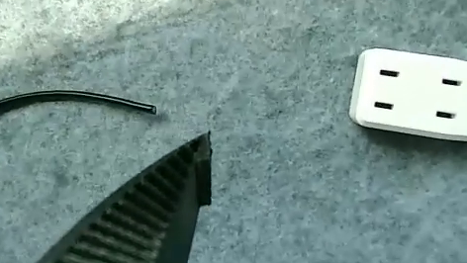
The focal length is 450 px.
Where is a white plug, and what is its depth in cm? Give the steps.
Location: (445, 98)
Opposite edges: (427, 136), (440, 56)
Size in pixels = √((440 − 427)² + (136 − 56)²) = 81 px
True size ≈ 3.0 cm
Depth = focal length × true size ÷ size in pixels = 450 × 3.0 ÷ 81 = 16.7 cm
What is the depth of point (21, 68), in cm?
20.6
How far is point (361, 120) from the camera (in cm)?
16.9
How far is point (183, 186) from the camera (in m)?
0.109
